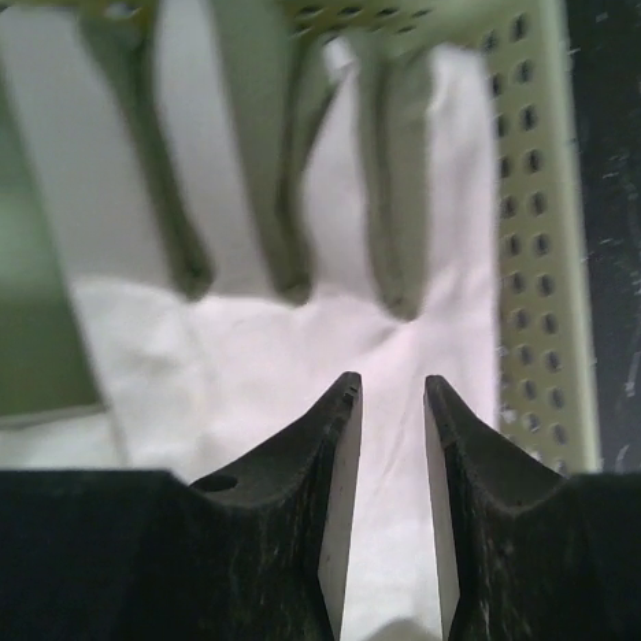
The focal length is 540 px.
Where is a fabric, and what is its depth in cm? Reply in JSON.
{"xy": [203, 375], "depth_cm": 17.5}
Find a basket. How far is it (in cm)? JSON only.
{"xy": [512, 22], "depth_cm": 17.8}
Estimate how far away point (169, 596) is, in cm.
3.5
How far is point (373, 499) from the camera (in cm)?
20.9
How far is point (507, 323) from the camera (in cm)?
22.1
